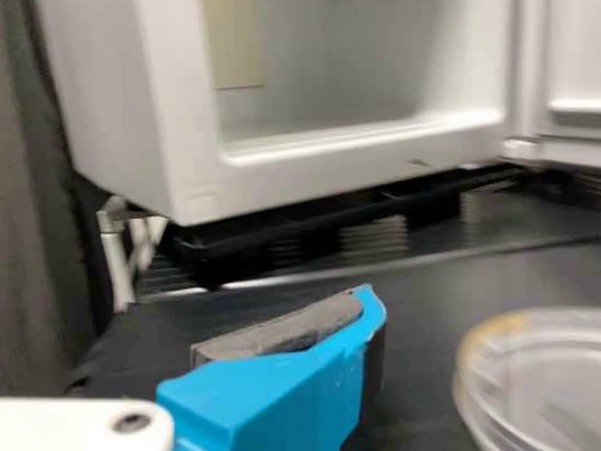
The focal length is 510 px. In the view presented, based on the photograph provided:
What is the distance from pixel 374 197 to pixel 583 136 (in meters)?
0.169

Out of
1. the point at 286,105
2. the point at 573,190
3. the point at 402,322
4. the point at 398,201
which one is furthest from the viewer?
the point at 286,105

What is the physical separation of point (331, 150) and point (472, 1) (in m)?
0.227

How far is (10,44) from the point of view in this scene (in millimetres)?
708

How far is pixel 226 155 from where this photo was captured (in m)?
0.319

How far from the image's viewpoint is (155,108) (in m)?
0.282

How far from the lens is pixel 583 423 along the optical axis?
0.536ft

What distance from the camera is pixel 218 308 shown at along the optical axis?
0.286 metres

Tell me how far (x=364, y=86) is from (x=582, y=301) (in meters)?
0.422

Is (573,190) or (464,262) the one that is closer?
(464,262)

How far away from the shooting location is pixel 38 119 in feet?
2.397

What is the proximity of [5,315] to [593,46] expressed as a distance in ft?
2.658

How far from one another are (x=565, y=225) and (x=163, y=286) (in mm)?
289

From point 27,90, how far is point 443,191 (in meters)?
0.604

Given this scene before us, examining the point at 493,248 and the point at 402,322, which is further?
the point at 493,248

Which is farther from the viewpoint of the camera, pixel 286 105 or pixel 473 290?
pixel 286 105

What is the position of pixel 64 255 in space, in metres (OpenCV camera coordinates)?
(-0.357, 0.045, 0.775)

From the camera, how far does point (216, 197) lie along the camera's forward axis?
31.2 centimetres

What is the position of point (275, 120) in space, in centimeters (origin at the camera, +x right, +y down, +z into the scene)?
(-3.3, -13.7, 67.3)

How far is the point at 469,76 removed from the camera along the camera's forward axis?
0.486 m

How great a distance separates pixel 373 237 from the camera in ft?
1.267

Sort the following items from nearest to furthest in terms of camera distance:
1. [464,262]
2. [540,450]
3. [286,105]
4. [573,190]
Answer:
[540,450] < [464,262] < [573,190] < [286,105]

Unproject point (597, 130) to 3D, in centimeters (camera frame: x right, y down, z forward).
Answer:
(22.2, -7.1, 38.6)
